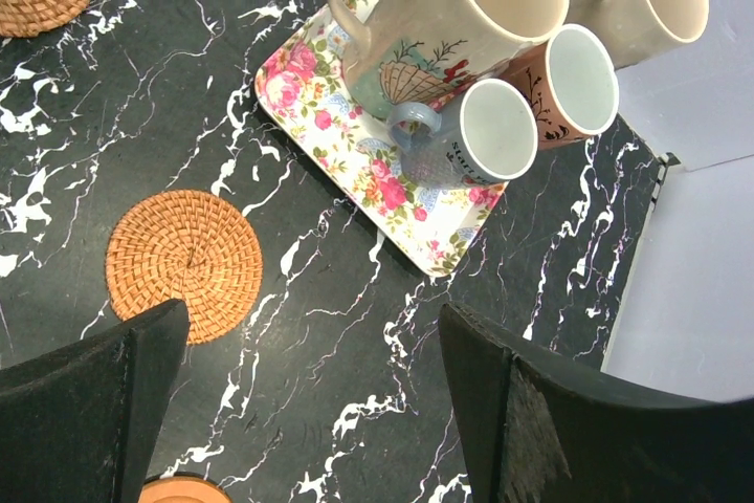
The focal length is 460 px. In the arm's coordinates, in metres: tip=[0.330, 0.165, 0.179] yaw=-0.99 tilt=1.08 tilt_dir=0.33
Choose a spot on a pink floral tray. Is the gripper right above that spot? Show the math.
Pink floral tray: at (429, 220)
Going straight down, the gripper lands at: (215, 317)
Offset right in the image ≈ 0.174 m
Offset up in the image ≈ 0.079 m
Image right, in the arm's axes = (cos(yaw), sin(yaw)) = (cos(-0.99), sin(-0.99)) = (0.549, -0.836)
Image up, in the arm's axes = (-sin(yaw), cos(yaw)) = (0.836, 0.549)
Move = offset right · image right + offset up · image up = 0.174 · (0.549, -0.836) + 0.079 · (0.836, 0.549) = (0.162, -0.102) m
Target = tip + move = (0.330, 0.165) + (0.162, -0.102) = (0.492, 0.063) m
Length of the move = √(0.162² + (-0.102)²) = 0.191 m
Lined up (within 0.02 m)? 0.191 ≥ 0.02, so no
